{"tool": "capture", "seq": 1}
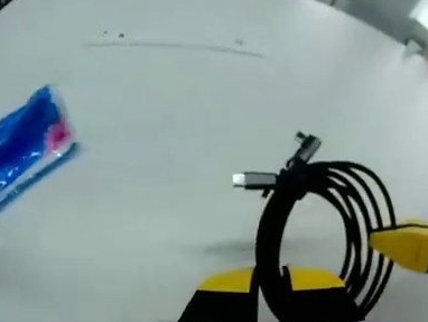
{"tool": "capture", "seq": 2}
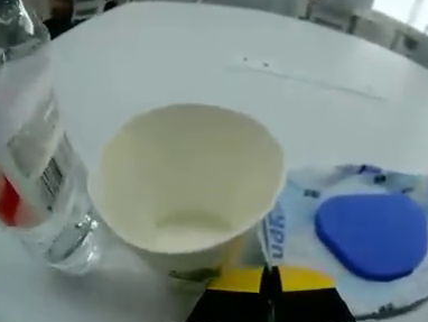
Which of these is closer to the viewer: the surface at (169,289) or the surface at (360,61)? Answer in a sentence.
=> Pretty sure it's the surface at (169,289).
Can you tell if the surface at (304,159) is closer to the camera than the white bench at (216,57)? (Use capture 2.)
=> Yep
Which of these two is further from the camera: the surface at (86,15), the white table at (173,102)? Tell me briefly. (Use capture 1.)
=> Farther: the surface at (86,15)
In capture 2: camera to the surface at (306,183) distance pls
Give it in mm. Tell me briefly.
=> Depth: 171 millimeters.
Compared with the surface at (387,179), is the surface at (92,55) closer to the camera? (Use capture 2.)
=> Nope
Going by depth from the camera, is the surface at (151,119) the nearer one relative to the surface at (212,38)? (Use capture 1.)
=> Yep
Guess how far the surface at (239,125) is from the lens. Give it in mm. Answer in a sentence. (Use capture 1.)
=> Its depth is about 262 millimeters.
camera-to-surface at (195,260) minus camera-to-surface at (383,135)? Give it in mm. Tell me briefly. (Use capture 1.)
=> -145 millimeters.
